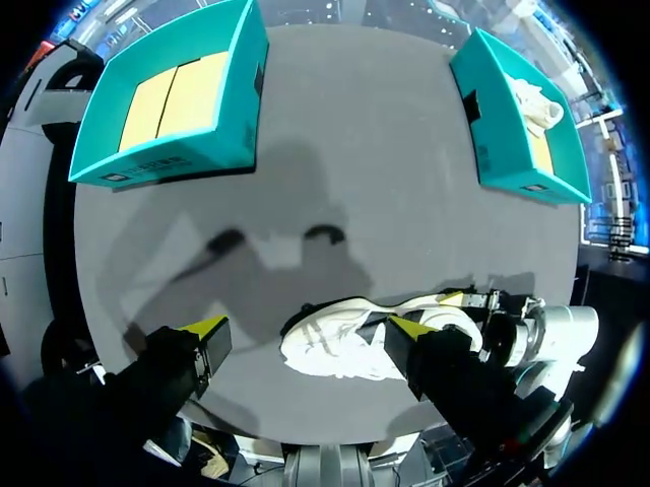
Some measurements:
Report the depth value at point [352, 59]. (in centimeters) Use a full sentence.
Measured from the camera, point [352, 59] is 29.2 cm away.

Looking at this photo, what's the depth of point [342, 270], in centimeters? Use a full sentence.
The estimated depth of point [342, 270] from the camera is 31.9 cm.

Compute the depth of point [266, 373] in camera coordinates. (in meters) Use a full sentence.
The range from the camera to point [266, 373] is 0.336 m.

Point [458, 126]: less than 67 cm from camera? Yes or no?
Yes

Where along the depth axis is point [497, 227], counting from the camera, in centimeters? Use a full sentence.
From the viewpoint of this photo, point [497, 227] is 30.7 cm away.

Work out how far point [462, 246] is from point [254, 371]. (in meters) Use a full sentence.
Point [462, 246] and point [254, 371] sit about 0.439 m from each other.

